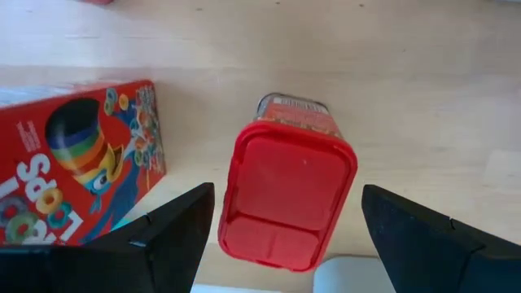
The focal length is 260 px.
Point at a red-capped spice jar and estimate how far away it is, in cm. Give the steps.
Pixel: (286, 195)
Edge pixels: (229, 168), (347, 196)
Apparent span = sqrt((347 - 229)^2 + (196 - 168)^2) = 121 px
Physical span: about 4.7 cm
Depth = focal length * physical span / apparent span = 260 * 4.7 / 121 = 10.1 cm
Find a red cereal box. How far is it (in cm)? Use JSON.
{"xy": [77, 163], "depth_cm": 11.6}
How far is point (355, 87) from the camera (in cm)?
16.3
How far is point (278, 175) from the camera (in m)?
0.101
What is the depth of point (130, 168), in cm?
15.4
